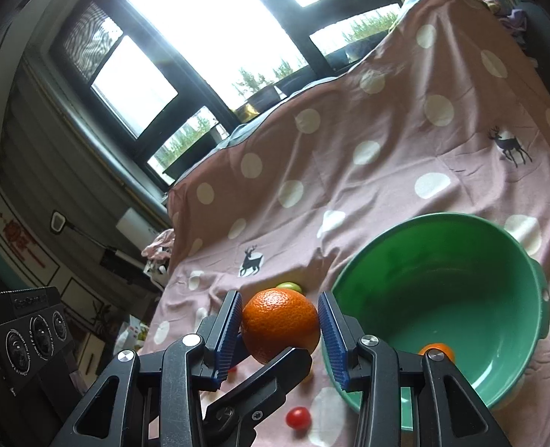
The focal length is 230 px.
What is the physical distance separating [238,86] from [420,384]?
4.628ft

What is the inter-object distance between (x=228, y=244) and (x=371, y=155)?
427 mm

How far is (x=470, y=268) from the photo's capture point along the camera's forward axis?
0.182 meters

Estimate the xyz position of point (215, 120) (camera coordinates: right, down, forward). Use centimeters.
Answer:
(-35.4, -60.8, 123.7)

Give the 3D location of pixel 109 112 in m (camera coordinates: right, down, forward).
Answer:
(-1.082, -0.748, 1.094)

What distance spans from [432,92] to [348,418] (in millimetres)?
565

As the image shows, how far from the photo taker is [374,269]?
0.241 m

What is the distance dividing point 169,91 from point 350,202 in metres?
1.278

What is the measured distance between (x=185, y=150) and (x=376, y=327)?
146.1cm

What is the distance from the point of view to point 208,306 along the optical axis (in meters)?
0.425

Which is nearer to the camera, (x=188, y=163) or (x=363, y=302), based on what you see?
(x=363, y=302)

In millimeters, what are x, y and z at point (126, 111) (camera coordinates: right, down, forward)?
(-983, -763, 1169)

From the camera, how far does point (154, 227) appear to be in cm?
127.3

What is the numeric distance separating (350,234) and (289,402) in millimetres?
261

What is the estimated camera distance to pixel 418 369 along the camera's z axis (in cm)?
6.0

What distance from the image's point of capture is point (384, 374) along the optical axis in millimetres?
56

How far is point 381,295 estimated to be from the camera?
9.68 inches

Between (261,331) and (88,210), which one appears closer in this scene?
(261,331)

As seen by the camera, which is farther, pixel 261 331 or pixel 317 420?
pixel 317 420

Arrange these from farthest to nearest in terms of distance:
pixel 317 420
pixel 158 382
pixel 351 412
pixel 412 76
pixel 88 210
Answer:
pixel 88 210 → pixel 412 76 → pixel 317 420 → pixel 351 412 → pixel 158 382

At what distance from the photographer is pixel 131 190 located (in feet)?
3.820

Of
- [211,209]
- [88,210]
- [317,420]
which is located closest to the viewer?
[317,420]

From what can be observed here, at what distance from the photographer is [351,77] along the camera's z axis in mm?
480
